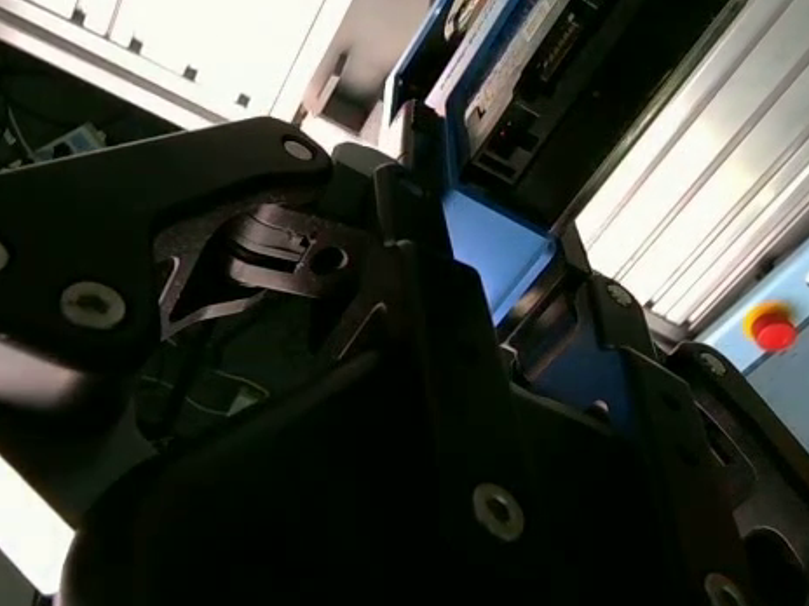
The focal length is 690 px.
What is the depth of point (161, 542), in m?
0.058
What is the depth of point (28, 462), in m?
0.065
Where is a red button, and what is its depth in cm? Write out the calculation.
Position in the image: (773, 329)
Opposite edges: (752, 330), (795, 330)
Apparent span = 795 - 752 = 43 px
Real span ≈ 3.0 cm
Depth = focal length · real span / apparent span = 690 · 3.0 / 43 = 48.1 cm
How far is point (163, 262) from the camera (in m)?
0.090
